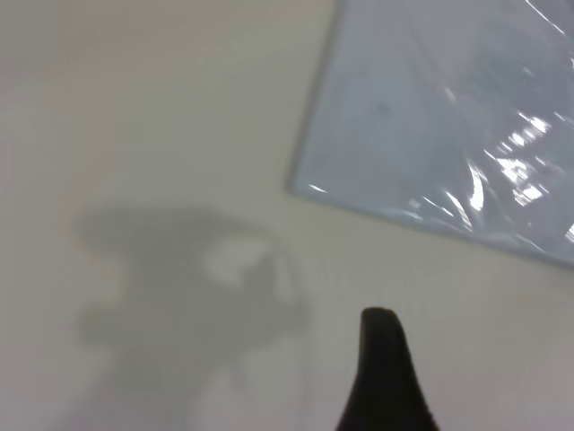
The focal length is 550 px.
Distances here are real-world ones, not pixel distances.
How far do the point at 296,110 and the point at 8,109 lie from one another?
200mm

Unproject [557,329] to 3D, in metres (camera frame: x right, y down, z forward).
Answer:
(0.215, 0.087, 0.451)

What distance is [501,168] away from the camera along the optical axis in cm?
44.6

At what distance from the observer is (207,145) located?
402mm

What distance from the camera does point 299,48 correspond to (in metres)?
0.418

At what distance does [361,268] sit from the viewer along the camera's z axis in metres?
0.421

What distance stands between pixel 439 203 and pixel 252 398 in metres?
0.206

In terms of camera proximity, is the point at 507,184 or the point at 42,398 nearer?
the point at 42,398

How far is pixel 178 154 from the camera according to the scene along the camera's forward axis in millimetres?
398

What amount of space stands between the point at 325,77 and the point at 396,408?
363 millimetres

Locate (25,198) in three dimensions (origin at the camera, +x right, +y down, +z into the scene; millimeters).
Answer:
(-181, -16, 376)

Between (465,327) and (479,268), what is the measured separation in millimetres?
48

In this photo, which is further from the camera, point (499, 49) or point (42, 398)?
point (499, 49)

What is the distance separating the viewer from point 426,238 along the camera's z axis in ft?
1.419

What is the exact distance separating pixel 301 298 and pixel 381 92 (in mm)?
172

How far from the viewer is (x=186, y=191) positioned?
1.305 feet

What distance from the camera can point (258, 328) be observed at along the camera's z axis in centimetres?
40.4

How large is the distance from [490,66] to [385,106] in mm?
96

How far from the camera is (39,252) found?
376 millimetres

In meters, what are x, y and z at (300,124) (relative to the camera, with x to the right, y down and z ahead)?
(0.006, -0.074, 0.416)
